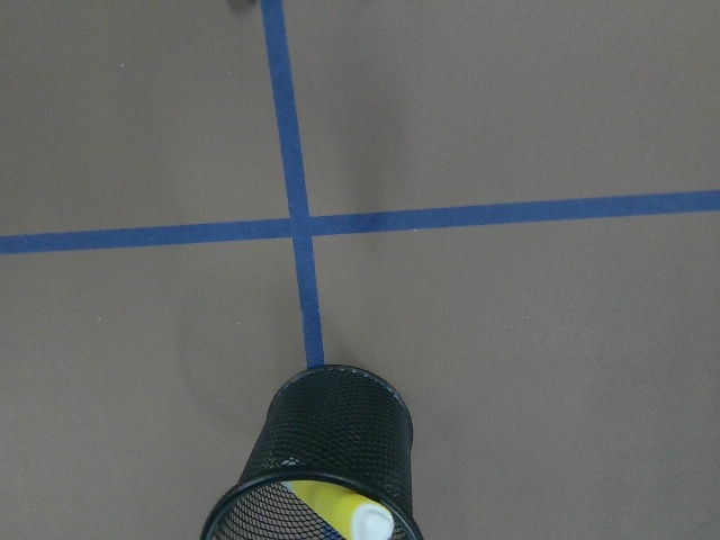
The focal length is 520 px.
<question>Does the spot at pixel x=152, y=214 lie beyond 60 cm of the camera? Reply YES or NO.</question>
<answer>NO</answer>
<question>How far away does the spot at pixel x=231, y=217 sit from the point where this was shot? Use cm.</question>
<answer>It's 26.6 cm away.</answer>
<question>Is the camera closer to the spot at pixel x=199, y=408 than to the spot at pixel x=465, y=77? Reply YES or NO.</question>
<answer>NO</answer>
